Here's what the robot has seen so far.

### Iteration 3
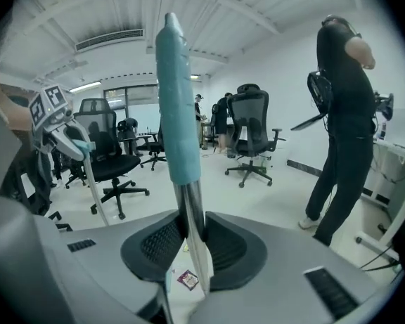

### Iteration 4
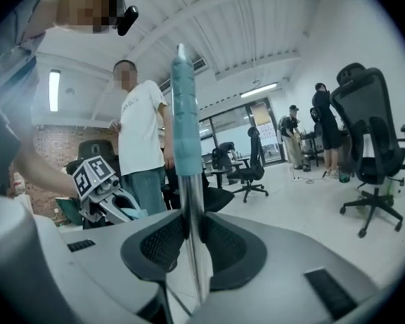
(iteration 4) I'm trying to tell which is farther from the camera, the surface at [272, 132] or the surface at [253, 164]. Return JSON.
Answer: {"estimate": "surface at [272, 132]"}

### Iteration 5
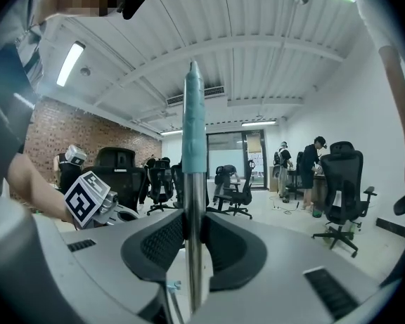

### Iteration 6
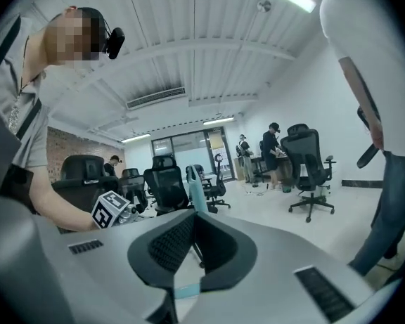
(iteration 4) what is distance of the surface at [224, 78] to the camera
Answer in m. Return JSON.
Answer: {"estimate_m": 2.25}
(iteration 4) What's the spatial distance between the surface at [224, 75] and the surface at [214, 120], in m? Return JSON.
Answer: {"estimate_m": 2.25}
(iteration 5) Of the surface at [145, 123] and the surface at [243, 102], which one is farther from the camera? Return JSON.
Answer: {"estimate": "surface at [145, 123]"}
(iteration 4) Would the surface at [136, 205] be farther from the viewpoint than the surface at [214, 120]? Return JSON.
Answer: {"estimate": false}
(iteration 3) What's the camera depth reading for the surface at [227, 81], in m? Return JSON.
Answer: {"estimate_m": 2.75}
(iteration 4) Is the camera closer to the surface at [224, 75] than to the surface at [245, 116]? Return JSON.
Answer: {"estimate": true}
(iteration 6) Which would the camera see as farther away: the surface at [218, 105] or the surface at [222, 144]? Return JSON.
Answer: {"estimate": "surface at [222, 144]"}
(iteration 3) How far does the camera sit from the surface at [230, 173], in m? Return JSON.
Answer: {"estimate_m": 1.65}
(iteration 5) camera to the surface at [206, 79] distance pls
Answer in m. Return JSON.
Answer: {"estimate_m": 1.94}
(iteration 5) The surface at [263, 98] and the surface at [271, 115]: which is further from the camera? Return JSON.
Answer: {"estimate": "surface at [271, 115]"}
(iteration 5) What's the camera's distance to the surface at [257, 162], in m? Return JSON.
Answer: {"estimate_m": 4.28}
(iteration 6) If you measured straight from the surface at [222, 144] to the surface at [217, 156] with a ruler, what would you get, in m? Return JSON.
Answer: {"estimate_m": 2.48}
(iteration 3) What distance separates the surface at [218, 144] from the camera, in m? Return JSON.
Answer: {"estimate_m": 3.75}
